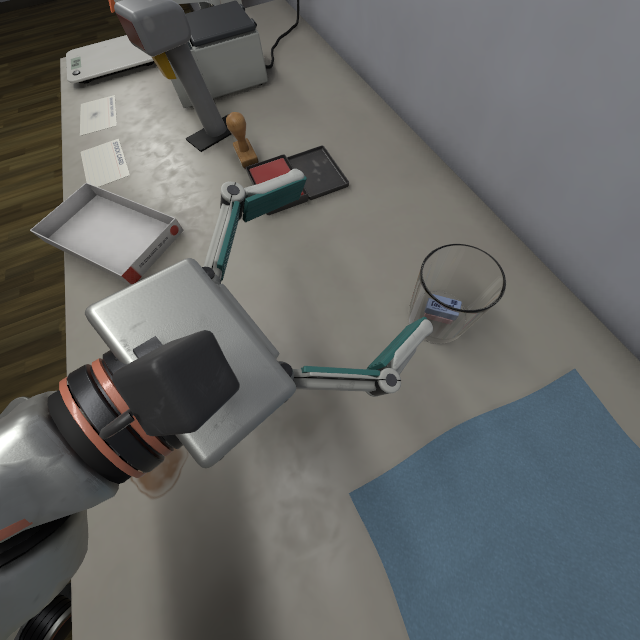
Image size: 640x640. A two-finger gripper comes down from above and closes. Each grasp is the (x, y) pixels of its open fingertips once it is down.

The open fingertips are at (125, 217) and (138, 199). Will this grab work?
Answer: Yes

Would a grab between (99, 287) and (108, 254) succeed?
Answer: Yes

